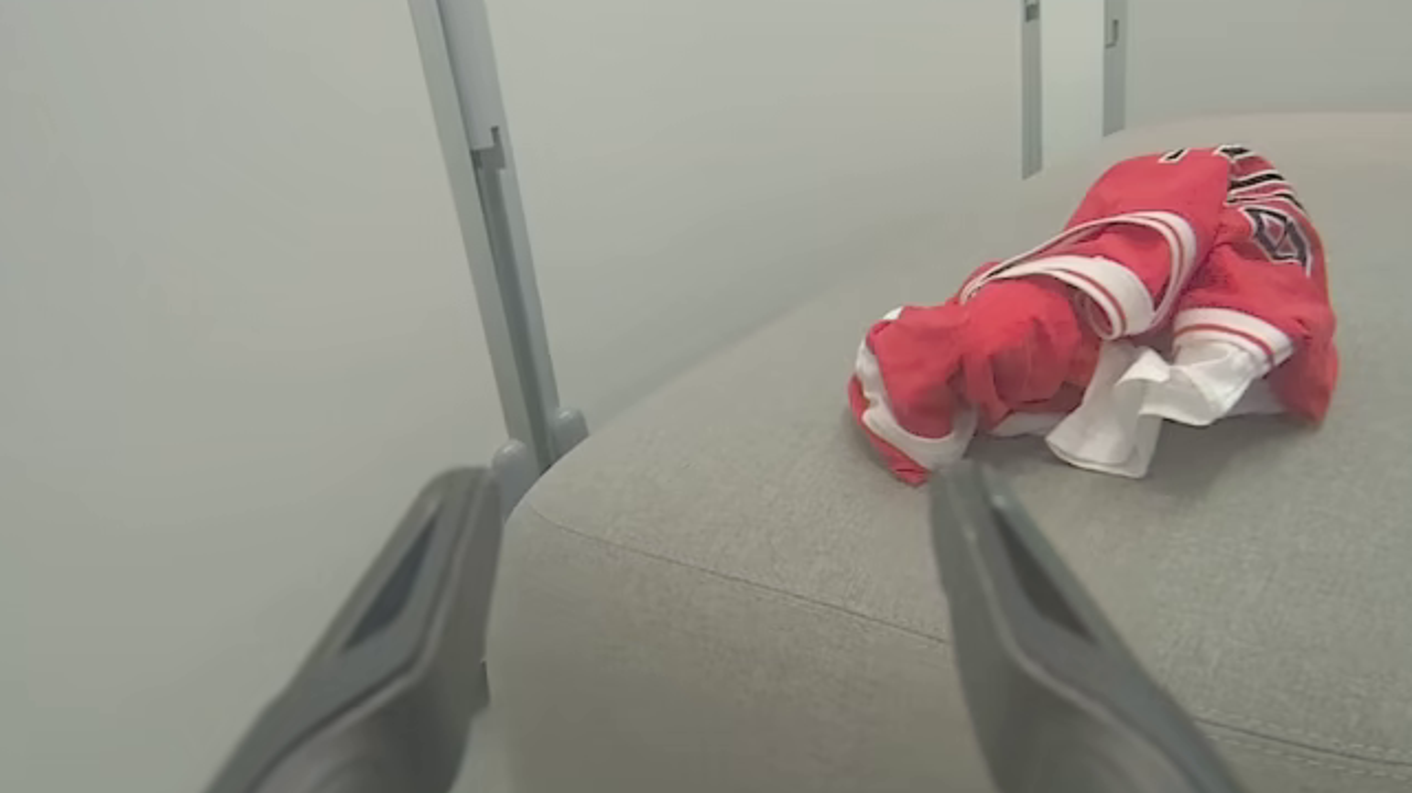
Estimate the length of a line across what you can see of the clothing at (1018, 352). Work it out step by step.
Physical size ≈ 23.4 cm
Opposite edges: (852, 403), (1324, 259)
Apparent size = sqrt((1324 - 852)^2 + (403 - 259)^2) = 493 px
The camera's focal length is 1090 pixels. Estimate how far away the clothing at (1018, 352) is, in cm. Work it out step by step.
Distance = focal length * physical size / apparent size = 1090 * 23.4 / 493 = 51.7 cm
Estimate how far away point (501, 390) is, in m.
0.903
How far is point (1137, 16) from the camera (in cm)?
138.4
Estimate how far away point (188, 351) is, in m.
0.679
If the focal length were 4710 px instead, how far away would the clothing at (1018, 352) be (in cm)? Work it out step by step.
Distance = focal length * physical size / apparent size = 4710 * 23.4 / 493 = 223.6 cm
